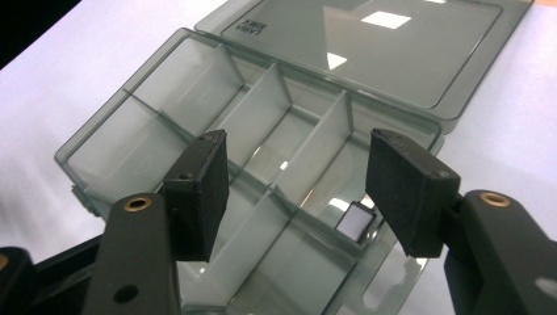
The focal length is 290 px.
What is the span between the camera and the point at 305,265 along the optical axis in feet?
0.498

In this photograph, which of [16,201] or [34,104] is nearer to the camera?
[16,201]

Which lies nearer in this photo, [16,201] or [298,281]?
[298,281]

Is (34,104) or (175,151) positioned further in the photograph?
(34,104)

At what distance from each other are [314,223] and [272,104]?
81mm

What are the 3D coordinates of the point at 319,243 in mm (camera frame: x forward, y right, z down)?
(154, 23, 47)

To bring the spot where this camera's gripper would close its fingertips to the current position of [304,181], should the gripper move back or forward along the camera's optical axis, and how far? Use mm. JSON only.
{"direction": "forward", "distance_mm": 45}

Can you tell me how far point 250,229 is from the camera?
0.437ft

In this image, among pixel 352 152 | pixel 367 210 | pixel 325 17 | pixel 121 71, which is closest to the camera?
pixel 367 210

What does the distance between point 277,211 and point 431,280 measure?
0.260 ft

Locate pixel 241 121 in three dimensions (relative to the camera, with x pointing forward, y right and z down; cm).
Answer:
(17.0, -2.2, -2.1)

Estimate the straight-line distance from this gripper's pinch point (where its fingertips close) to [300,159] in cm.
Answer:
3.0

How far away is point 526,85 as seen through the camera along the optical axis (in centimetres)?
16.2

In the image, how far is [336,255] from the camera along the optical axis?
5.87 inches

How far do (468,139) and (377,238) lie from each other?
0.304 ft

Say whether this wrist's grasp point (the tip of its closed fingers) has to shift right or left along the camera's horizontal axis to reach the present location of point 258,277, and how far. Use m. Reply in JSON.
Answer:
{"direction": "left", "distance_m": 0.020}

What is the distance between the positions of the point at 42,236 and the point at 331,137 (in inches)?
8.96

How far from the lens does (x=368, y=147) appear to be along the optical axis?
17.2 centimetres

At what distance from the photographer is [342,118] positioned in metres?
0.158

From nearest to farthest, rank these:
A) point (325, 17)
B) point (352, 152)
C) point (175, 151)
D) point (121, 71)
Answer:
point (352, 152), point (175, 151), point (325, 17), point (121, 71)

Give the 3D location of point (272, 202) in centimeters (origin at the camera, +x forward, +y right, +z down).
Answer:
(13.8, -0.3, 2.2)

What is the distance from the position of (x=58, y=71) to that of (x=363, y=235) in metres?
0.376

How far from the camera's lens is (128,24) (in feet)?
1.084

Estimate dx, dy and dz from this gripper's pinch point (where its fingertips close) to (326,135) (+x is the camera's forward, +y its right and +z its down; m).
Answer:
(0.040, 0.017, -0.018)

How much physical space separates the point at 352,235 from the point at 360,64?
12.1 cm

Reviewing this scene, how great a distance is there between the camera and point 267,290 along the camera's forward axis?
15.1 centimetres

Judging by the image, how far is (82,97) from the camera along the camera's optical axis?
28.8 centimetres
